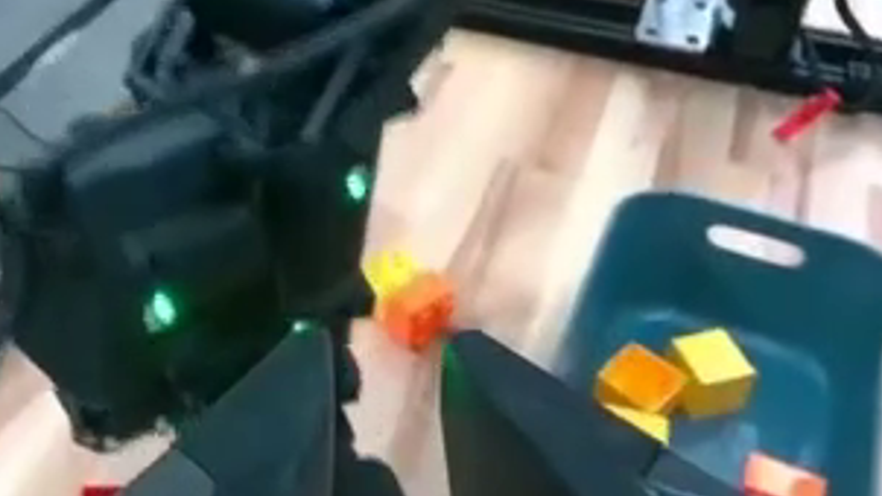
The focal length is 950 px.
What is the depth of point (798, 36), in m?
0.702
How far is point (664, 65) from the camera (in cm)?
72.2
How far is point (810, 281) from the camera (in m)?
0.487
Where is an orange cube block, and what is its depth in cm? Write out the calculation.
Location: (641, 383)
Edges: (598, 373), (688, 384)
Span in the image = sqrt((688 - 598)**2 + (384 - 373)**2) = 91 px
Physical span ~ 4.4 cm
Distance from the camera = focal length * physical span / span in the image = 950 * 4.4 / 91 = 45.9 cm
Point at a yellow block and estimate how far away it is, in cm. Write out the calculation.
Location: (708, 354)
Edges: (707, 330), (723, 413)
Span in the image = sqrt((723 - 707)**2 + (413 - 330)**2) = 85 px
Physical span ~ 4.2 cm
Distance from the camera = focal length * physical span / span in the image = 950 * 4.2 / 85 = 46.9 cm
